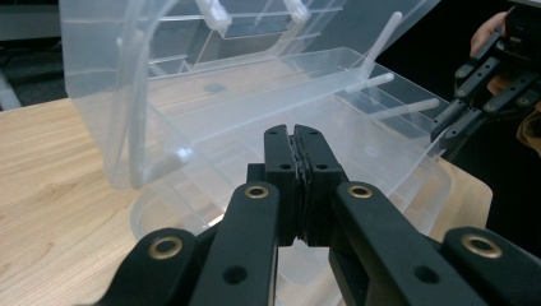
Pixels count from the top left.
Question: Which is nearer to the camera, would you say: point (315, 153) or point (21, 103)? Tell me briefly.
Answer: Point (315, 153), by the look of it.

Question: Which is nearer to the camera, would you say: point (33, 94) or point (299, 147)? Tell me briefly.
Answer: Point (299, 147), by the look of it.

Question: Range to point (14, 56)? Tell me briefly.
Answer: Close to 1.59 m.

